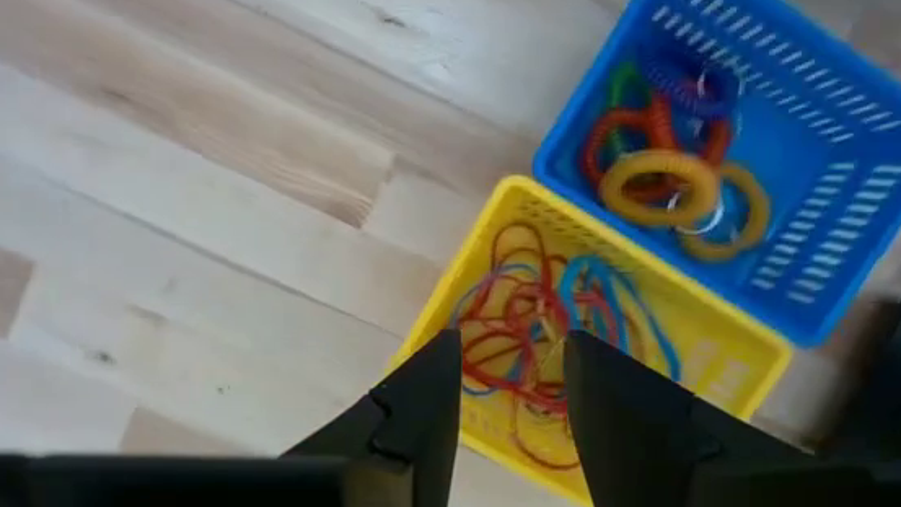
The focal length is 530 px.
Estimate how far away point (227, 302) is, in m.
0.282
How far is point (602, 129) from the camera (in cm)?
25.8
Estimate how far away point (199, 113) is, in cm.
26.9
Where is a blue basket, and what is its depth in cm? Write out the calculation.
Position in the image: (854, 209)
Opposite edges: (601, 52), (891, 237)
Size in the image = √((891 - 601)² + (237 - 52)²) = 344 px
Actual size ≈ 15.1 cm
Depth = focal length × actual size / size in the image = 530 × 15.1 / 344 = 23.3 cm
